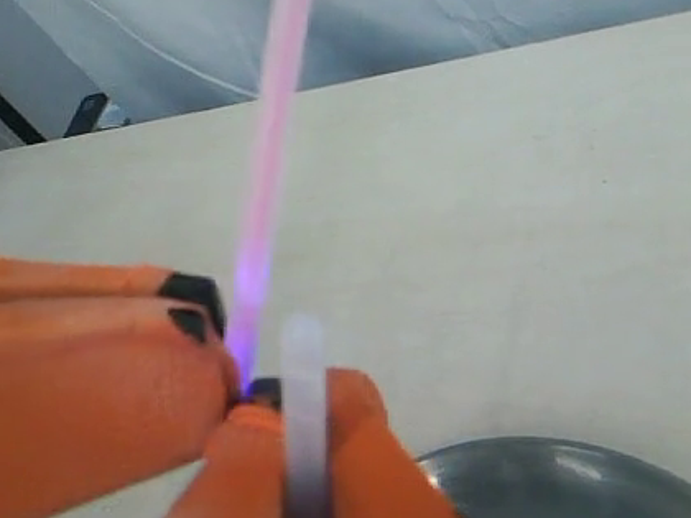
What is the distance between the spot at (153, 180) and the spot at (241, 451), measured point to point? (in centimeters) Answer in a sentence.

The actual distance between the spot at (153, 180) and the spot at (241, 451) is close to 65.6 centimeters.

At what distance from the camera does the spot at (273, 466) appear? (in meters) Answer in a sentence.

From the lens, the spot at (273, 466) is about 0.091 meters away.

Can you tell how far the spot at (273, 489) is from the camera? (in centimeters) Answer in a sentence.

The spot at (273, 489) appears at a camera distance of 8.6 centimeters.

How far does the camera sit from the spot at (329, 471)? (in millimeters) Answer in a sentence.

The distance from the camera to the spot at (329, 471) is 92 millimeters.

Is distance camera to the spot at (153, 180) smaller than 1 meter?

Yes

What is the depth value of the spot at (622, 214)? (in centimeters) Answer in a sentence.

The spot at (622, 214) lies at roughly 48.1 centimeters from the camera.

